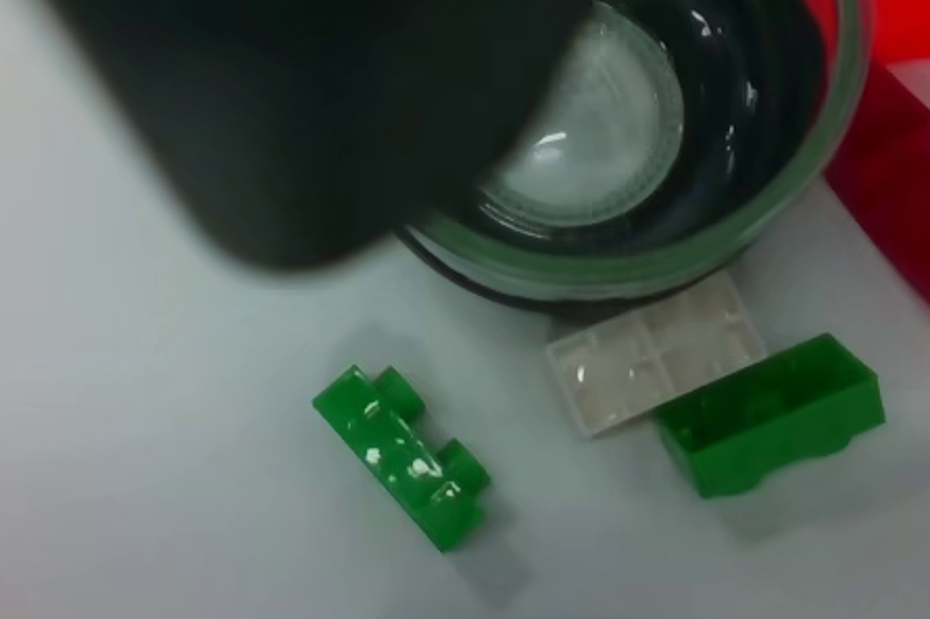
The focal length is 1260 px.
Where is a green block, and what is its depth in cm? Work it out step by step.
Location: (797, 403)
Opposite edges: (676, 459), (873, 374)
Size in the image = √((873 − 676)² + (459 − 374)²) = 215 px
Actual size ≈ 3.3 cm
Distance from the camera = focal length × actual size ÷ size in the image = 1260 × 3.3 ÷ 215 = 19.3 cm
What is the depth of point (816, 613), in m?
0.206
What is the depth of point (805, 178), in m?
0.168
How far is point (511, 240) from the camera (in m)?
0.214
